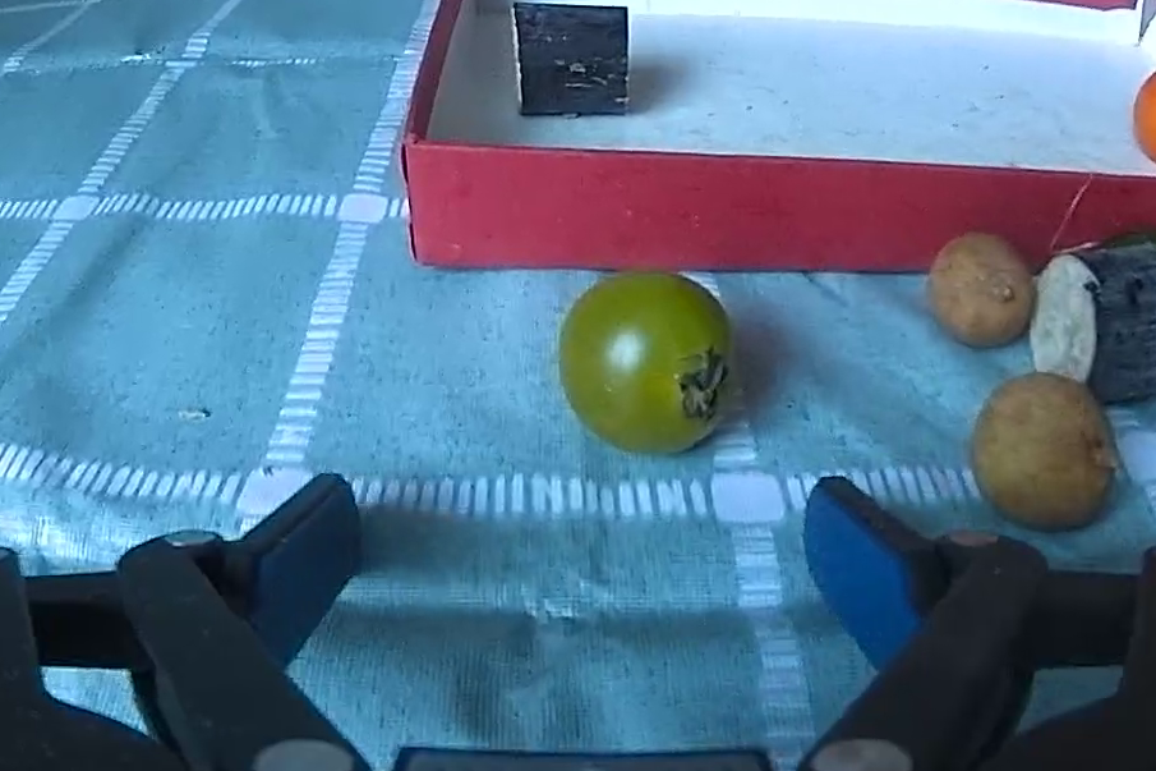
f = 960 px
Starting at the red box @ (836, 105) in the picture, would you move down or up to reach the green tomato @ (644, 347)? Format: JSON Answer: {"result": "down"}
Is the green tomato @ (644, 347) narrow enough for a parallel gripper with a 1 cm stroke? Format: JSON Answer: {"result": false}
Centring the red box @ (836, 105) horizontally in the frame: does it need to travel right or left? Format: JSON Answer: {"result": "left"}
hey, in this photo is the red box @ (836, 105) on the left or right side of the green tomato @ (644, 347)? Format: JSON Answer: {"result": "right"}
